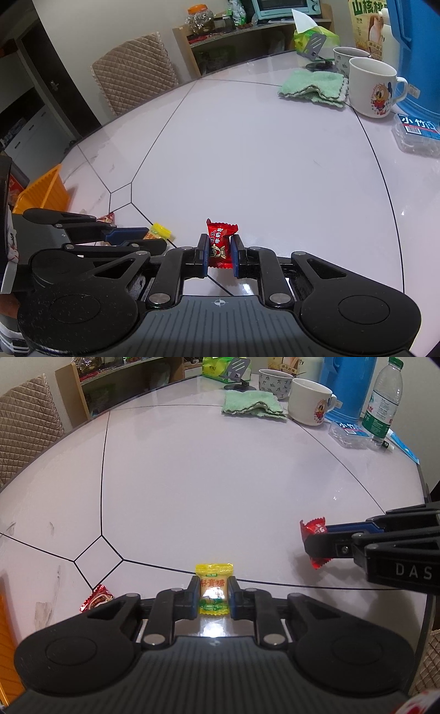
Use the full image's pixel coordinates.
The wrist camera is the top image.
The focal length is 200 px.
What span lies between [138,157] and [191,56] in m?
0.73

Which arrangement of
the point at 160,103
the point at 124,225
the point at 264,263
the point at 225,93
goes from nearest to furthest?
1. the point at 264,263
2. the point at 124,225
3. the point at 225,93
4. the point at 160,103

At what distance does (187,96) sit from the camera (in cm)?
47.1

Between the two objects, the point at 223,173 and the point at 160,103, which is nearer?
the point at 223,173

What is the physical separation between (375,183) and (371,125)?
122 mm

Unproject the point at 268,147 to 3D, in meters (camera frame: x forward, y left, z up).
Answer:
(0.275, -0.066, 0.059)

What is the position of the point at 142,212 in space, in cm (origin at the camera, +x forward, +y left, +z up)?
(26.6, 10.6, -3.1)

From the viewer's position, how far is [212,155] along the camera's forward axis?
0.30 metres

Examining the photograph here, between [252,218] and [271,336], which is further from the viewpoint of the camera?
[252,218]

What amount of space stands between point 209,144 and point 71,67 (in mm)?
1335

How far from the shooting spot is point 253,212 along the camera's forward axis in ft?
0.72

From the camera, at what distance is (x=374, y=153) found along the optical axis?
0.22 m

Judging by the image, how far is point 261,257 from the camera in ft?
0.28

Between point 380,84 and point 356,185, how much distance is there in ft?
0.53

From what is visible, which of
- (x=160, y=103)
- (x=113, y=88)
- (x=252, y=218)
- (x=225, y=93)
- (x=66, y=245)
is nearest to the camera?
(x=66, y=245)

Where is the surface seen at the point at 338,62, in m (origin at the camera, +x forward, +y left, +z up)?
(0.315, -0.247, 0.265)

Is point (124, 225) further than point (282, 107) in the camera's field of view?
No

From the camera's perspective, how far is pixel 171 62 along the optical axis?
112.3cm

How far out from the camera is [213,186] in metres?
0.26

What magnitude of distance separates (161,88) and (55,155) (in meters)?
2.12

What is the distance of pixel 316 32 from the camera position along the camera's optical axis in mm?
372

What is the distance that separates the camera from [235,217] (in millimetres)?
222

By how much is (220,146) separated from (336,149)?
0.554 ft
